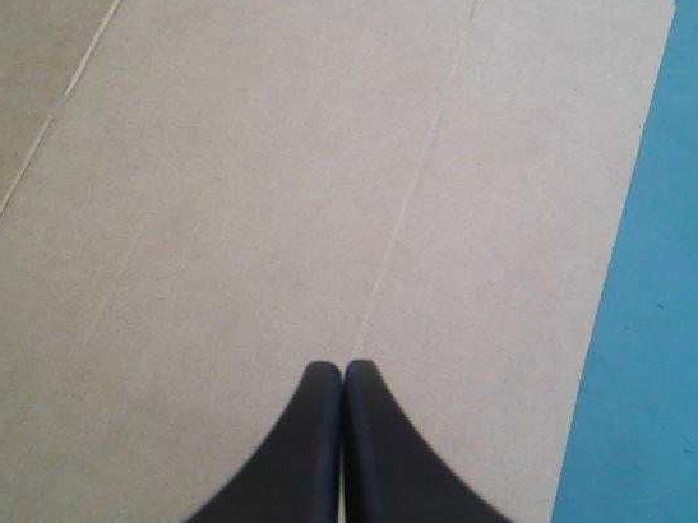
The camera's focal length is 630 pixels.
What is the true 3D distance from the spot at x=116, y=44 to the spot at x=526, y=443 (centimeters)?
28.4
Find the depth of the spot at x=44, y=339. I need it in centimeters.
29.1
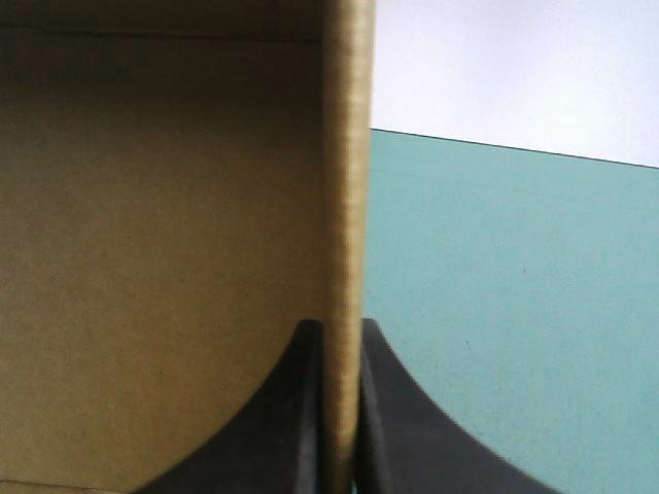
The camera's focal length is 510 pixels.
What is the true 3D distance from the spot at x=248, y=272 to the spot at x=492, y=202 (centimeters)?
36.2
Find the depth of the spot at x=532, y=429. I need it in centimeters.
38.7
